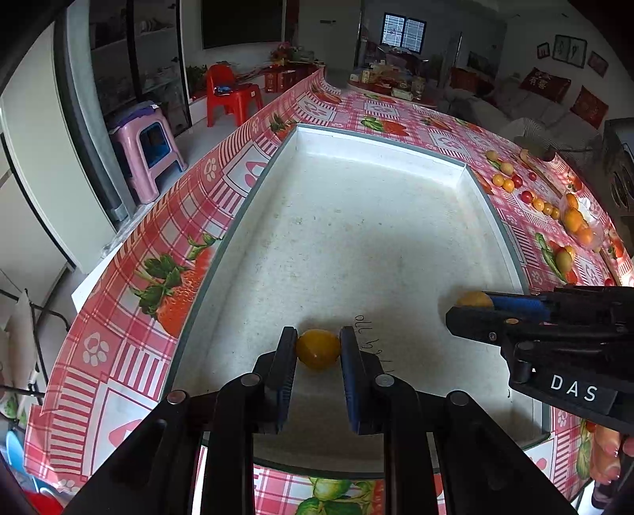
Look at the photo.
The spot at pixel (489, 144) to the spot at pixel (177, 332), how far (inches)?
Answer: 26.8 inches
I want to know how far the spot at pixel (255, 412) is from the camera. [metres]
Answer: 0.069 metres
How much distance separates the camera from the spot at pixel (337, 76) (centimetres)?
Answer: 320.6 centimetres
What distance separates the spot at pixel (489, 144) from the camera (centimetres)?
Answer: 42.9 centimetres
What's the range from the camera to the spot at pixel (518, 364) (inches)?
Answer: 2.4 inches
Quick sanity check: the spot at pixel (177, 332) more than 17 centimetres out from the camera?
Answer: nope
